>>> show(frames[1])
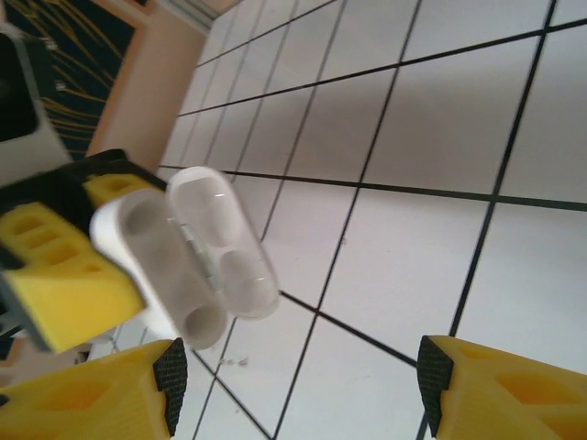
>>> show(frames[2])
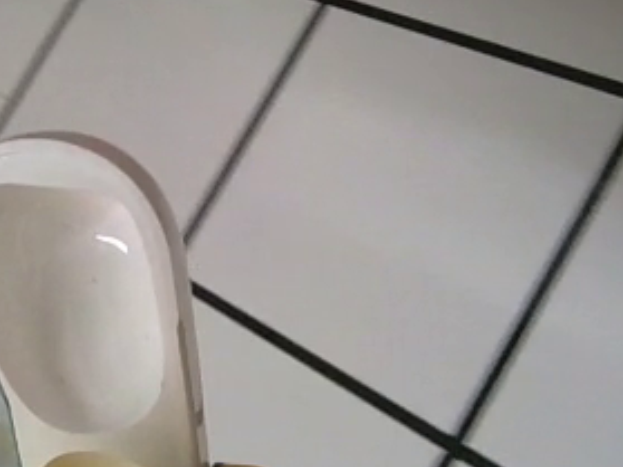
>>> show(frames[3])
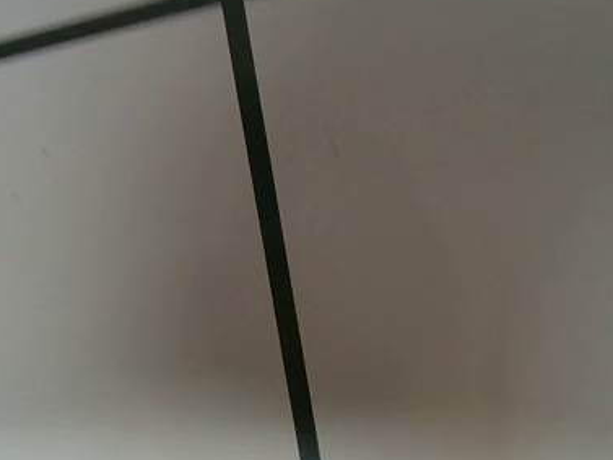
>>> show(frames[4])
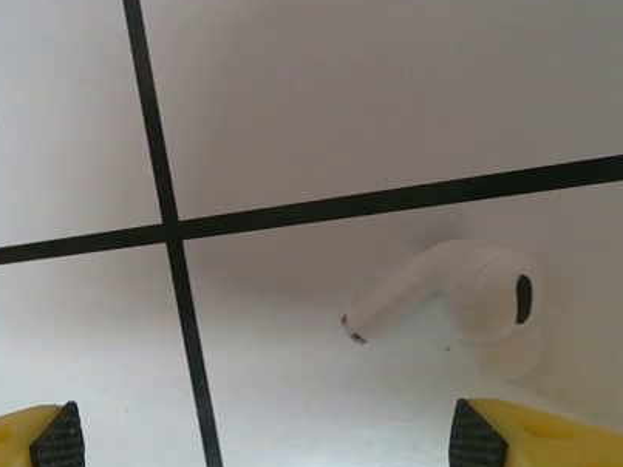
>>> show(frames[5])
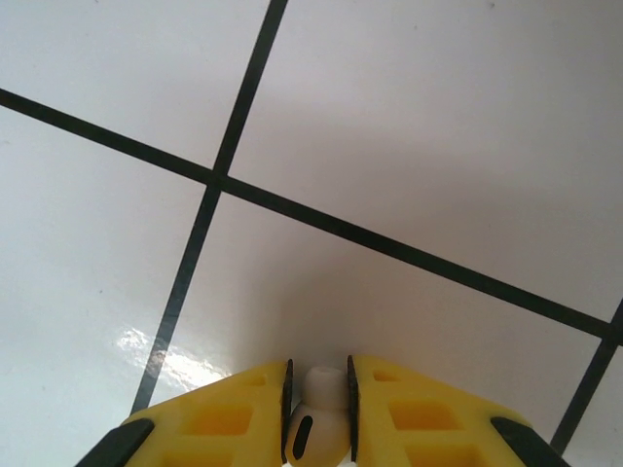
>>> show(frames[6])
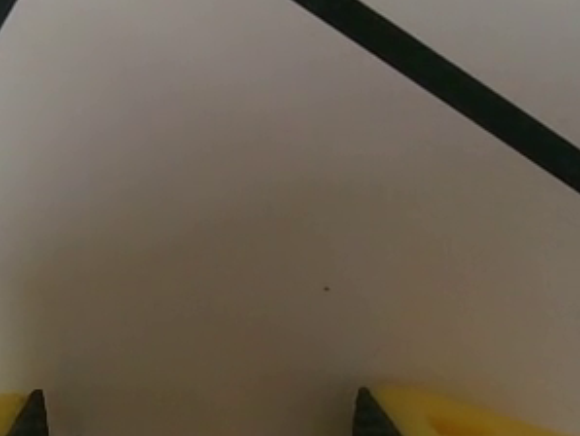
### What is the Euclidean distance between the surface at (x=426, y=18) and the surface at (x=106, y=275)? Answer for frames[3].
7.4 centimeters

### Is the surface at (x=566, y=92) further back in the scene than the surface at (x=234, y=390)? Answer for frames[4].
No

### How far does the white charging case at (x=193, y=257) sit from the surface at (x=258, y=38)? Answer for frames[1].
47.0 centimeters

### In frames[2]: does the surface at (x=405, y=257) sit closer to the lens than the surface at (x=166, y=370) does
No

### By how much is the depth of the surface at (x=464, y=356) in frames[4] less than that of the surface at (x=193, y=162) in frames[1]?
43.8 centimeters

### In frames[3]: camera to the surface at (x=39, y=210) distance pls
12.3 centimeters

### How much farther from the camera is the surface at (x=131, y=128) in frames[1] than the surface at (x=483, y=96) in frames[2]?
44.8 centimeters

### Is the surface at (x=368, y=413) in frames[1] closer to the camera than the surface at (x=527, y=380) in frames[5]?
No

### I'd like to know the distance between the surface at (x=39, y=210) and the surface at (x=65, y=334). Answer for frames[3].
2.5 centimeters

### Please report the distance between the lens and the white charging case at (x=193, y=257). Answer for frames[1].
12.6 centimeters

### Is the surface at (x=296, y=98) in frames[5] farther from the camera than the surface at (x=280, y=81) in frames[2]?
No

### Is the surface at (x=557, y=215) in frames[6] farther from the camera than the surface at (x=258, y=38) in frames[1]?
No

